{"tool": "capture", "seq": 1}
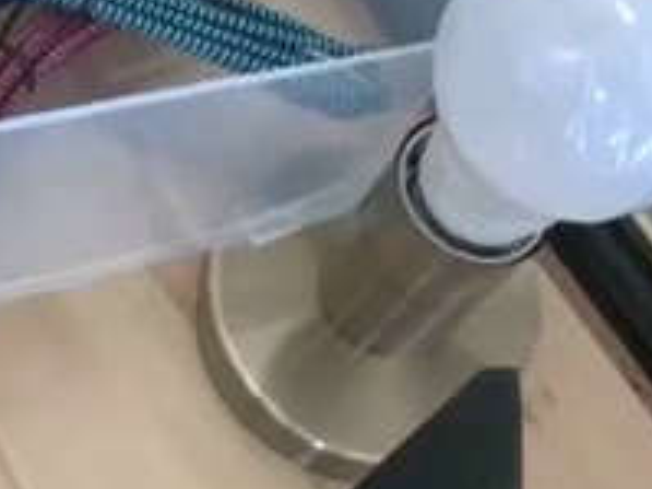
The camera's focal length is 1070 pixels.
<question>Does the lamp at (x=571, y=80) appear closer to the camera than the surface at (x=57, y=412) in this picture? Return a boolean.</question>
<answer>true</answer>
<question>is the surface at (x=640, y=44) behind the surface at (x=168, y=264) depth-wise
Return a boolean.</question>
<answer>false</answer>
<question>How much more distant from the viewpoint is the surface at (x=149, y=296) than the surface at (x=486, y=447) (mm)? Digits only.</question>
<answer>209</answer>
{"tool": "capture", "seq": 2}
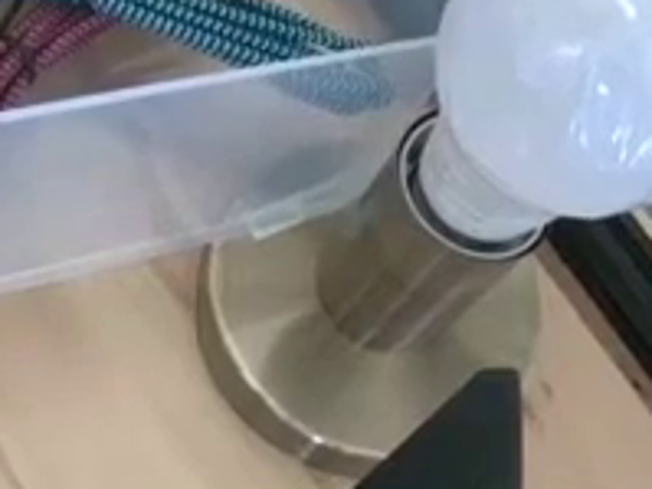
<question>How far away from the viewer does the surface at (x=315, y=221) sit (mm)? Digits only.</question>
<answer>300</answer>
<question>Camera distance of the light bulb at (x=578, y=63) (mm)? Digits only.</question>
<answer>187</answer>
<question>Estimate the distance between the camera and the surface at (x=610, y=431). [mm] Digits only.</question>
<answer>322</answer>
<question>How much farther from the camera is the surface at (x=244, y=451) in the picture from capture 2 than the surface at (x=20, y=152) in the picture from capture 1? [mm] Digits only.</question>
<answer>78</answer>
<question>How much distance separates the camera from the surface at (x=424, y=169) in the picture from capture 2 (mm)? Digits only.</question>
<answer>237</answer>
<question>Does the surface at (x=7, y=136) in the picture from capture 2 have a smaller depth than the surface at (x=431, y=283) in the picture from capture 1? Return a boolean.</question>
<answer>true</answer>
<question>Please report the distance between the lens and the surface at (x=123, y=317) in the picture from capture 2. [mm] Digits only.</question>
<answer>289</answer>
